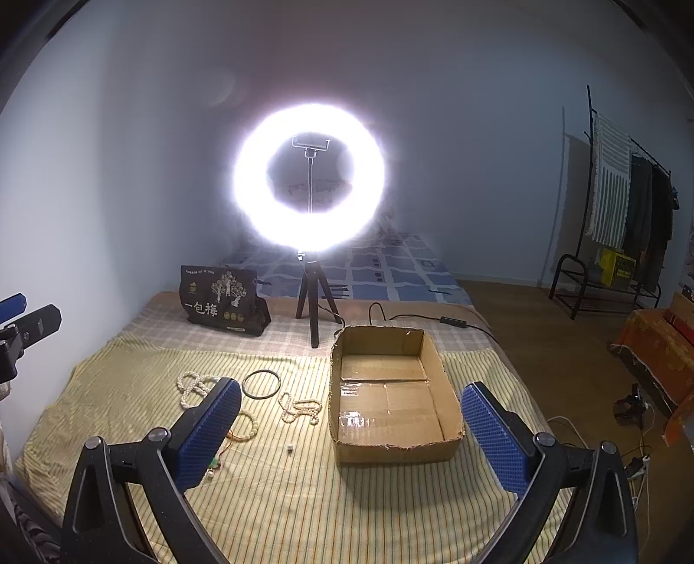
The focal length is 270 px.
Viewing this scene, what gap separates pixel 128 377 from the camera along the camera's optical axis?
0.39m

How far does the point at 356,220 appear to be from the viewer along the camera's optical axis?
498 mm

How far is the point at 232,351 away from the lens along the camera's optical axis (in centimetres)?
51.9

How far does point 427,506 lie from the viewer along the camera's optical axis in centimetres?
24.7

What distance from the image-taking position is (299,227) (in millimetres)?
505

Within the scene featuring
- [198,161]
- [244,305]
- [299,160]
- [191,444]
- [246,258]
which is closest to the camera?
[191,444]

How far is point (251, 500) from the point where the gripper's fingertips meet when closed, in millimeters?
272

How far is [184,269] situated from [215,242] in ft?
1.83

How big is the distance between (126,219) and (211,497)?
0.71m

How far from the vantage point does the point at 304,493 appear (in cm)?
26.8

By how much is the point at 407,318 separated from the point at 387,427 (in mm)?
351

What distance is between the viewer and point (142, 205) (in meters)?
0.58

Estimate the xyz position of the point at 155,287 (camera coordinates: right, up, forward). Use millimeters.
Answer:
(-624, 46, 693)

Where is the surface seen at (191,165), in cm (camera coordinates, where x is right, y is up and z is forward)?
(-59.5, 51.6, 78.5)

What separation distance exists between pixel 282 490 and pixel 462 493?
23.3 cm

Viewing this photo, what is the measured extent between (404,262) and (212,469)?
3.485 feet

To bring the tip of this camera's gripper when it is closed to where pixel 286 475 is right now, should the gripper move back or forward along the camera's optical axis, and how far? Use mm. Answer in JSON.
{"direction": "forward", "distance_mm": 159}

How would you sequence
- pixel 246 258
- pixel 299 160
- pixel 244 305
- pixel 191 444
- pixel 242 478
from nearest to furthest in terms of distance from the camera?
pixel 191 444, pixel 242 478, pixel 299 160, pixel 244 305, pixel 246 258

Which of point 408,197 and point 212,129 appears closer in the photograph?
point 212,129

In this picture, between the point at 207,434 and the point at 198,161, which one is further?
the point at 198,161

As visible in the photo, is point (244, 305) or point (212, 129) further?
point (212, 129)

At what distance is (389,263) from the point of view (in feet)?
3.67

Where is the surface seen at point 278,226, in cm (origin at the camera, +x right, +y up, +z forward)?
(-14.0, 14.8, 50.0)

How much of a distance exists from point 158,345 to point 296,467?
1.451ft

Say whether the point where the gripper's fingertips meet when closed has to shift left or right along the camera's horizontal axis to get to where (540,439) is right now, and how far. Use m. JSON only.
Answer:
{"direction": "right", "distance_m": 0.060}

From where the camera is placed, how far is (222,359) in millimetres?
492

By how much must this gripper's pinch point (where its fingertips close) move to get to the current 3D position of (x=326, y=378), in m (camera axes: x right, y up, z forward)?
(-0.043, -0.101, 0.337)
